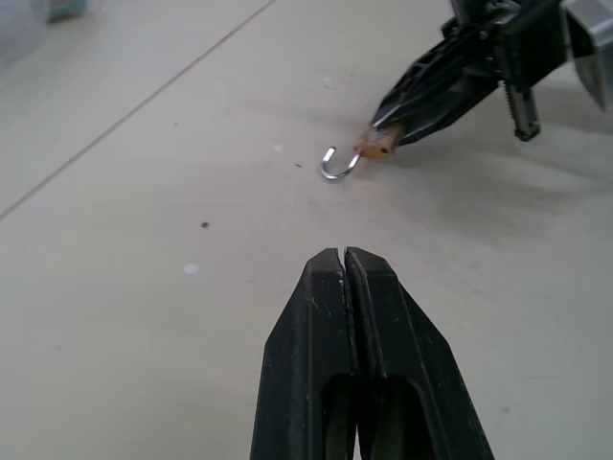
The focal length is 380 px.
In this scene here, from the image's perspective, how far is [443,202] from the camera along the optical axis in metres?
0.197

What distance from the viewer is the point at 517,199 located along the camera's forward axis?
0.658ft

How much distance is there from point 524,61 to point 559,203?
79mm

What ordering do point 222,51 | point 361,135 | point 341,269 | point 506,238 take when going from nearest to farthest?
1. point 341,269
2. point 506,238
3. point 361,135
4. point 222,51

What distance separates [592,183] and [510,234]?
7.2 centimetres

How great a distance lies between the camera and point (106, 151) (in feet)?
0.698

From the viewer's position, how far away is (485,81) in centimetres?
19.2

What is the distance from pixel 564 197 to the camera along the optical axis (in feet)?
0.669

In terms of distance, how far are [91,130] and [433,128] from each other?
0.198m

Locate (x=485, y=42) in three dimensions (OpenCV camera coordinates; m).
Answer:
(0.086, -0.091, 0.180)

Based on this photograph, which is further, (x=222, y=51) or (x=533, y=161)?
(x=222, y=51)

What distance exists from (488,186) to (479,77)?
0.187 feet

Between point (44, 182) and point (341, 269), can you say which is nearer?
point (341, 269)

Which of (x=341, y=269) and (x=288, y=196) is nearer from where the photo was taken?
(x=341, y=269)

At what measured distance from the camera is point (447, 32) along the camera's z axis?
0.212m

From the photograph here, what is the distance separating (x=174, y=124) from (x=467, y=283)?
18.8 centimetres

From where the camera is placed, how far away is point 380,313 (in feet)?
0.217

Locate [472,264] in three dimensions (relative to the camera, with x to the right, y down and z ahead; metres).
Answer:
(0.077, 0.015, 0.174)

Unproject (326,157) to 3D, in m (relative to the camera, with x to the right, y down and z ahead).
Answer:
(0.011, -0.042, 0.214)

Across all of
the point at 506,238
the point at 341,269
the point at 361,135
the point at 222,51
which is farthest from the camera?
the point at 222,51

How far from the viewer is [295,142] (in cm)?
22.2

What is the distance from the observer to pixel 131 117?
0.233 metres

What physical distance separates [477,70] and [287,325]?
0.179 metres
